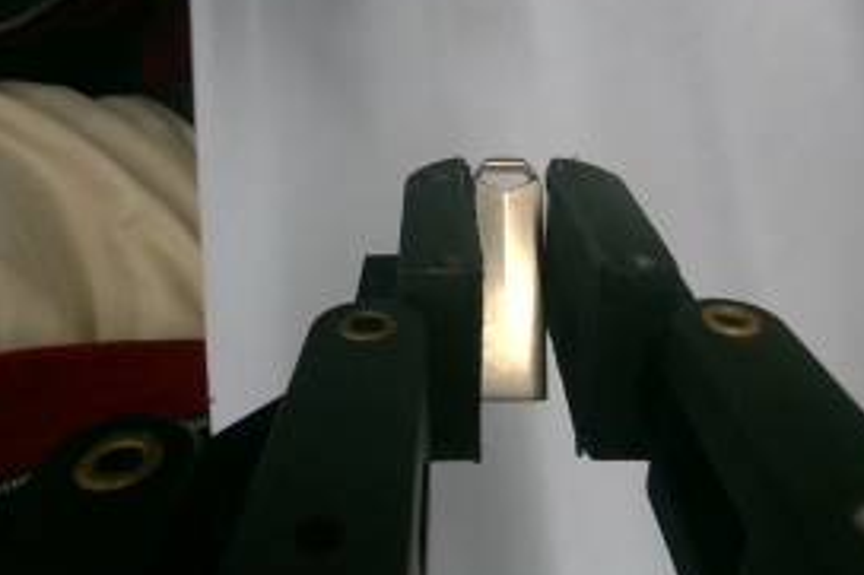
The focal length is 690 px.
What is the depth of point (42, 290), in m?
0.274
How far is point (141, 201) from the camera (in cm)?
30.9
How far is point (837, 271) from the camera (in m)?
0.218
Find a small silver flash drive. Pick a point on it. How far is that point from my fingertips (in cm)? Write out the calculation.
Where the fingertips would meet: at (514, 274), depth ≈ 11.2 cm
Small silver flash drive: at (513, 284), depth ≈ 9.5 cm
Forward = object depth − fingertip depth = 9.5 − 11.2 = -1.7 cm
Right of the fingertips ≈ -0.1 cm
Down from the fingertips ≈ 0.0 cm
Distance = √(forward² + right² + down²) = √((-1.7)² + (-0.1)² + 0.0²) = 1.7 cm
